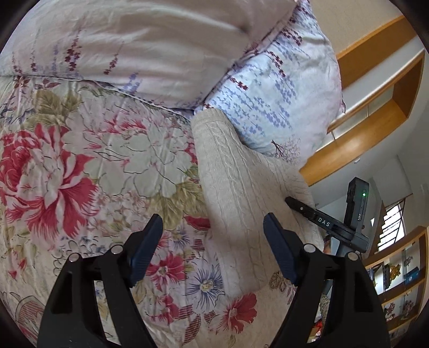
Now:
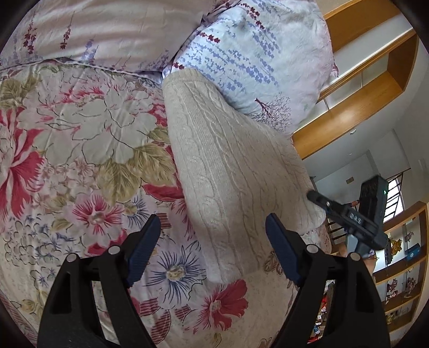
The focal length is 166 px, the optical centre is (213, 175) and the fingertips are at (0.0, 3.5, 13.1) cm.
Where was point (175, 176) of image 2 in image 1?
[206, 209]
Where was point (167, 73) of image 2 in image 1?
[198, 112]
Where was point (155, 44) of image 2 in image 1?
[193, 87]
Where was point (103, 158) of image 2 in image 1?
[152, 192]
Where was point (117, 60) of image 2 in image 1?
[157, 97]
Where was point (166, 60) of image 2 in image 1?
[199, 101]
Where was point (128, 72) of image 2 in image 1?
[164, 107]
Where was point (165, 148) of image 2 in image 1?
[199, 185]
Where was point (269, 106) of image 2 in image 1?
[282, 147]
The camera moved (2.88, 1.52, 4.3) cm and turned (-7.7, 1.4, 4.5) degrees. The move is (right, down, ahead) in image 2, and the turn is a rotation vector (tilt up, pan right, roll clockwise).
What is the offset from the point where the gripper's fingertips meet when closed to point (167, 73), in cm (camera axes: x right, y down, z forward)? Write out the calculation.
Match in image 1: (198, 112)
Lens distortion: too large to triangulate
Depth by eye ≈ 21.3 cm
Right of the camera ≈ -7.2 cm
Down from the camera ≈ -15.7 cm
Offset = (right, down, depth) - fingertips = (-7.2, -15.7, 21.3) - (0.0, 3.5, 13.1) = (-7.2, -19.2, 8.2) cm
Between the fingers? no
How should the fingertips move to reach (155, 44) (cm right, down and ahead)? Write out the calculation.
Match in image 1: (193, 87)
Lens distortion: too large to triangulate
Depth by eye ≈ 15.9 cm
Right of the camera ≈ -7.8 cm
Down from the camera ≈ -17.5 cm
Offset = (right, down, depth) - fingertips = (-7.8, -17.5, 15.9) - (0.0, 3.5, 13.1) = (-7.8, -21.0, 2.8) cm
Between the fingers? no
